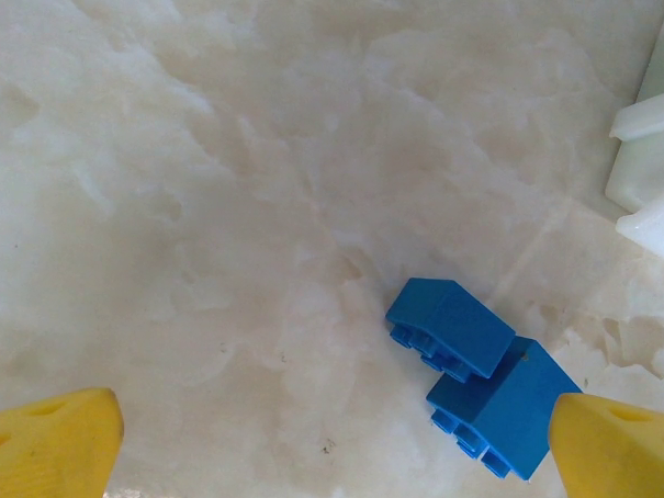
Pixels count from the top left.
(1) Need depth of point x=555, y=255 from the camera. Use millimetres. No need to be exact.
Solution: 192
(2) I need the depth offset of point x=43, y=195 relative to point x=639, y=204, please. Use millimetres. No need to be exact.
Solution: -49
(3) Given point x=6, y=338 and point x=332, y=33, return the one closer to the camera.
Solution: point x=6, y=338
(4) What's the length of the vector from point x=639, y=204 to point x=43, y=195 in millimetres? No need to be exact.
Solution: 232
